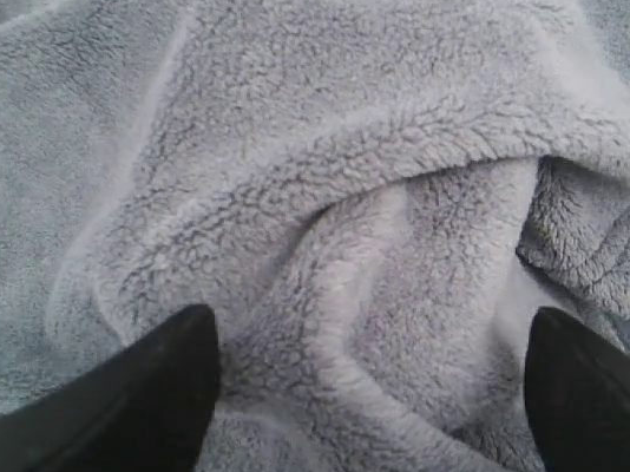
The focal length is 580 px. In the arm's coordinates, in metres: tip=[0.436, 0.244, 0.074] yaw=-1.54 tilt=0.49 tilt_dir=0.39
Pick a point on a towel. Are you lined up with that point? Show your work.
Towel: at (378, 157)
Where the gripper would land: (372, 378)
Error right in the image ≈ 0.001 m
Error up in the image ≈ 0.045 m
Image right, in the arm's axes = (cos(yaw), sin(yaw)) = (cos(-1.54), sin(-1.54)) = (0.031, -1.000)
Image up, in the arm's axes = (-sin(yaw), cos(yaw)) = (1.000, 0.031)
Move = error right × image right + error up × image up = 0.001 × (0.031, -1.000) + 0.045 × (1.000, 0.031) = (0.045, 0.000) m
Target = tip + move = (0.436, 0.244) + (0.045, 0.000) = (0.481, 0.244) m
Length of the move = √(0.045² + 0.000²) = 0.045 m
Lined up (within 0.02 m)? 0.045 ≥ 0.02, so no
